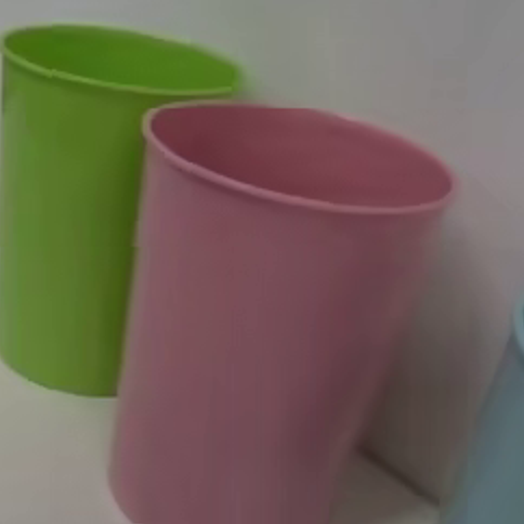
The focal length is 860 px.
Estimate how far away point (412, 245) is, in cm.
39.8
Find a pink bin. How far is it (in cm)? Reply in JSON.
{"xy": [269, 286], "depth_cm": 39.8}
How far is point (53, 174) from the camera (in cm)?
53.1
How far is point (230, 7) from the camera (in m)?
0.593
